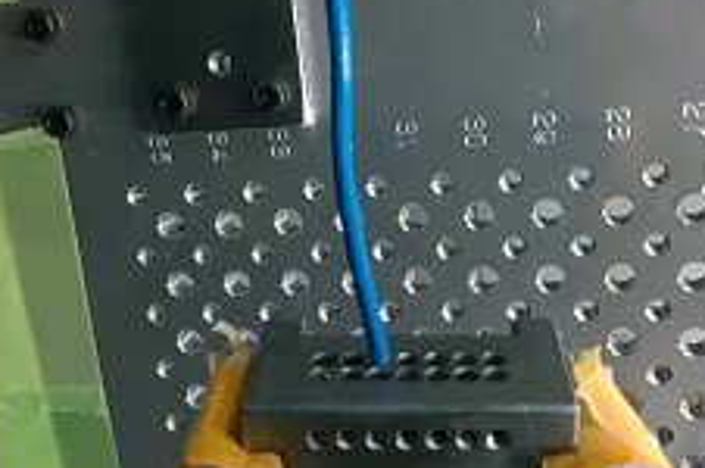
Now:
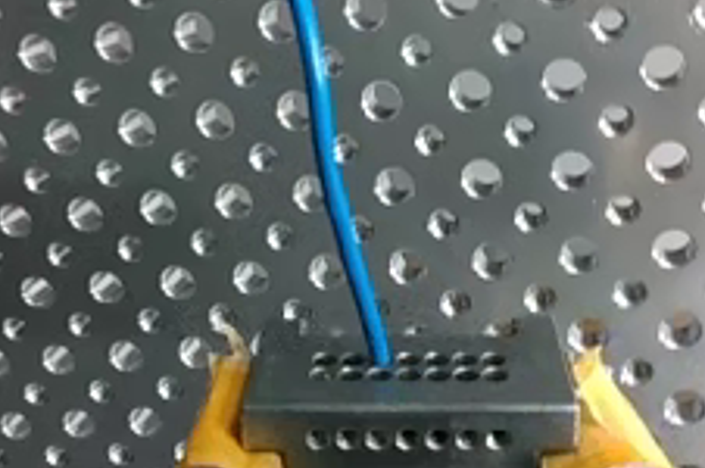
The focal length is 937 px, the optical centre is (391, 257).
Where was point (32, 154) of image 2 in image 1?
[269, 293]
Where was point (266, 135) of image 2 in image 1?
[458, 296]
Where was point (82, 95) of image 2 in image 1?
[318, 254]
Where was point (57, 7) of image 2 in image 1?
[309, 191]
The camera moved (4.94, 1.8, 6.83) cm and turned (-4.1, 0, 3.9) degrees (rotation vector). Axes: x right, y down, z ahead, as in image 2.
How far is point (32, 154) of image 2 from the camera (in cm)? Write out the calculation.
In image 1: (269, 293)
Lens distortion: small
Without the rotation = (269, 293) rotated by (4.1, 0, -3.9) degrees = (270, 234)
Shift in x = 270 - 32 = 238 px
Pixels from centre = 270 - 391 = -121 px
Depth = (focal length * move right - pixels from centre * move ahead) / shift = (937 * 4.94 - (-121) * 6.83) / 238 = (4628.78 - (-826.43)) / 238 = 5455.21 / 238 = 22.9 cm
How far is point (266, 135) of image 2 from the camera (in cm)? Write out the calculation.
In image 1: (458, 296)
Lens distortion: small
Without the rotation = (458, 296) rotated by (4.1, 0, -3.9) degrees = (458, 224)
Shift in x = 458 - 266 = 192 px
Pixels from centre = 458 - 391 = 67 px
Depth = (focal length * move right - pixels from centre * move ahead) / shift = (937 * 4.94 - 67 * 6.83) / 192 = (4628.78 - 457.61) / 192 = 4171.17 / 192 = 21.7 cm
